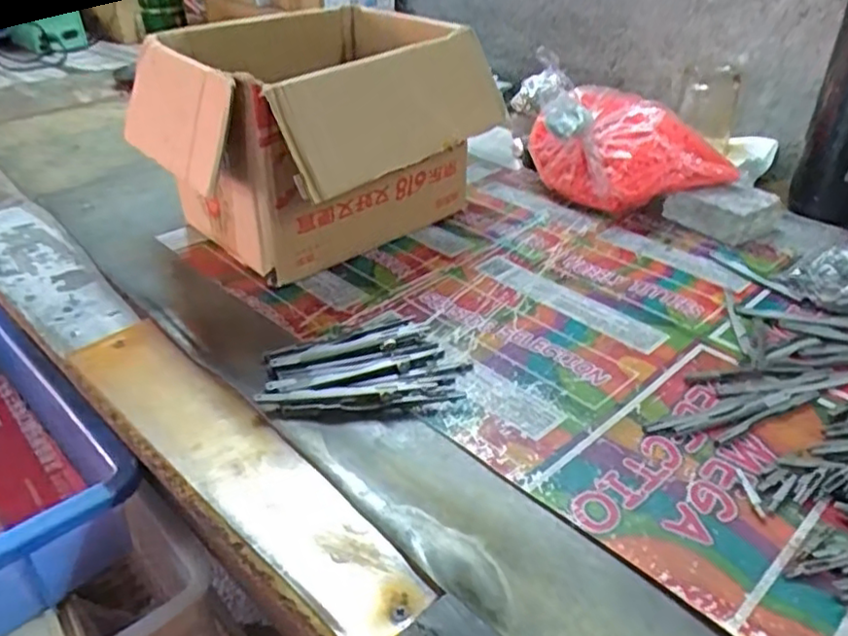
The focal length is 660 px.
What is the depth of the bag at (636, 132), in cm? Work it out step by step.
Opposite edges: (523, 81), (733, 181)
Actual size ≈ 20.6 cm
Size in pixels = sqrt((733 - 523)^2 + (181 - 81)^2) = 233 px
Depth = focal length * actual size / size in pixels = 660 * 20.6 / 233 = 58.4 cm
